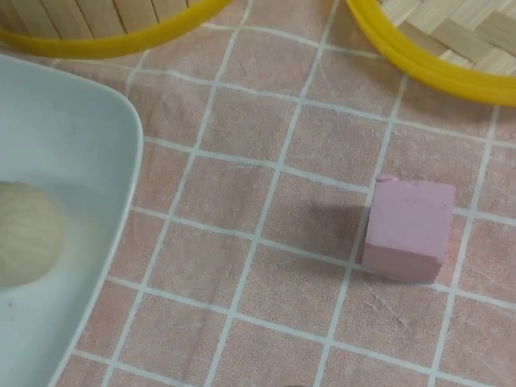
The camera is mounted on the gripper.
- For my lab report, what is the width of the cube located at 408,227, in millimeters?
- approximately 34 mm
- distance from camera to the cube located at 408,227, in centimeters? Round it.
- approximately 28 cm
